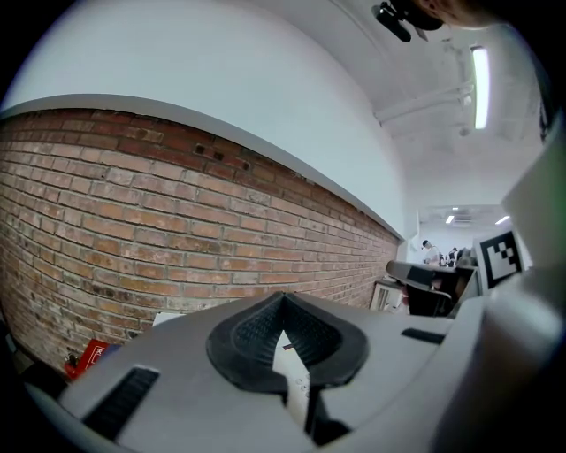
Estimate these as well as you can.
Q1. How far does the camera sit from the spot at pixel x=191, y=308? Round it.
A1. 41 cm.

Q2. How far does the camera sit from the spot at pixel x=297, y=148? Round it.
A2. 50 cm.

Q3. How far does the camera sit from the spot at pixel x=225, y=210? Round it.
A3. 49 cm.

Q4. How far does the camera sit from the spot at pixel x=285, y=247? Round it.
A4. 65 cm.

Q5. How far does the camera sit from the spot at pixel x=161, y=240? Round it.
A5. 36 cm.

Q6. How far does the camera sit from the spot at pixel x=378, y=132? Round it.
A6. 122 cm.

